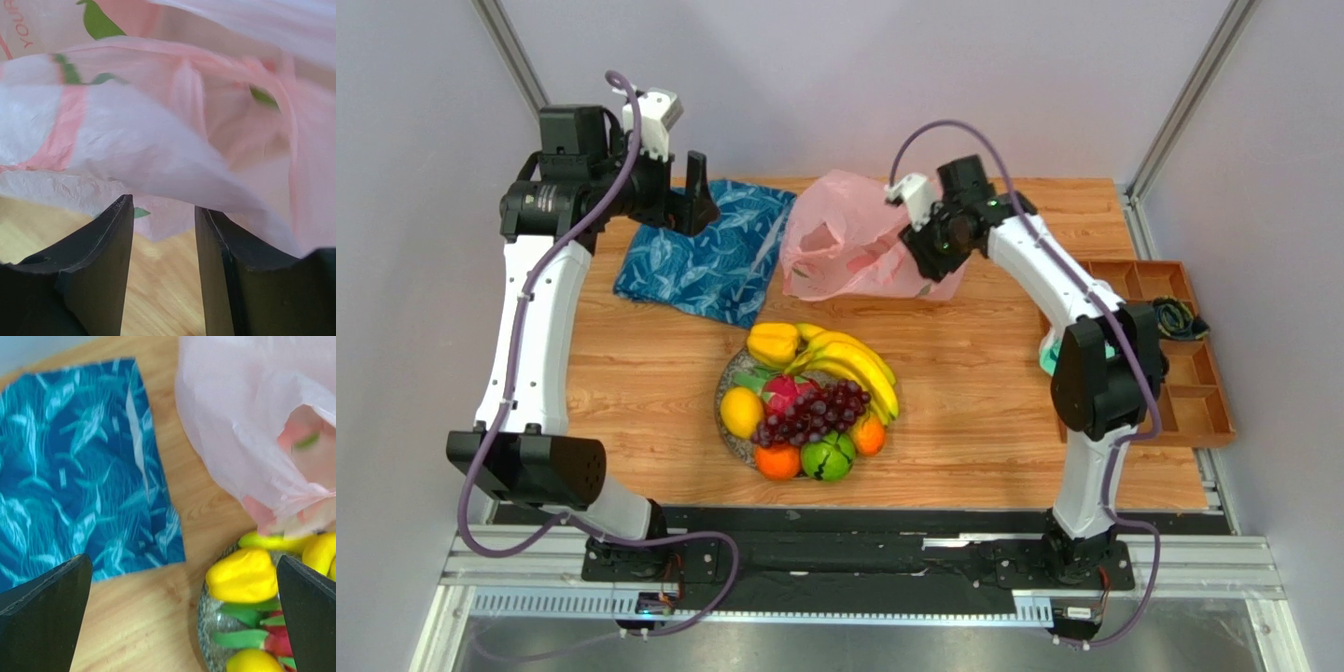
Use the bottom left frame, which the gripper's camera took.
the plate seen at (203, 615) L/R: right
axial distance tip to the plate seen at (203, 615) (inches): 4.6
